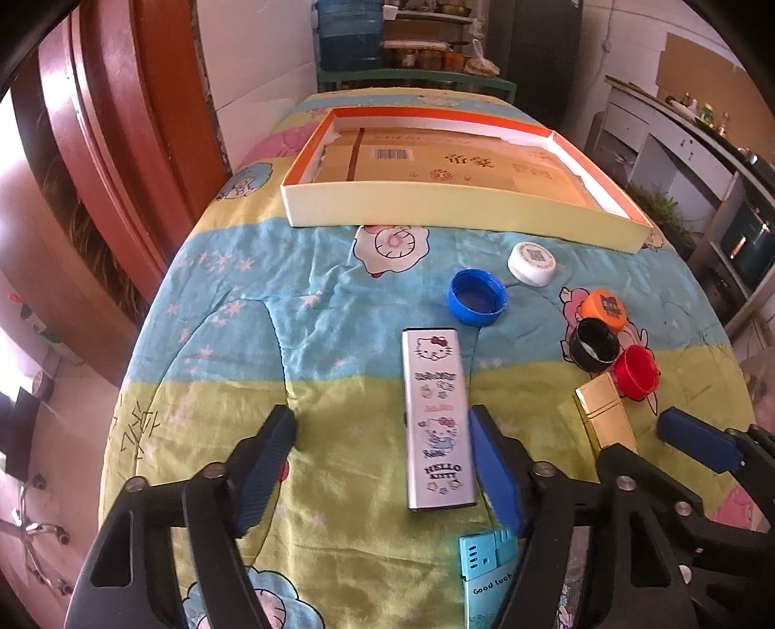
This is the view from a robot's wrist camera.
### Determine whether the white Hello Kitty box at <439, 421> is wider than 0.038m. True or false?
False

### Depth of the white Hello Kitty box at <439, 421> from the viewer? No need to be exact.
0.11m

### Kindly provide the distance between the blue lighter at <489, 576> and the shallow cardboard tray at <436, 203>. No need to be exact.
0.20m

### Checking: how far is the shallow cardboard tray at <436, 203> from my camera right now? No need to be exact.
0.18m

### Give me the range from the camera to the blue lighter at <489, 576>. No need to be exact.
0.07m

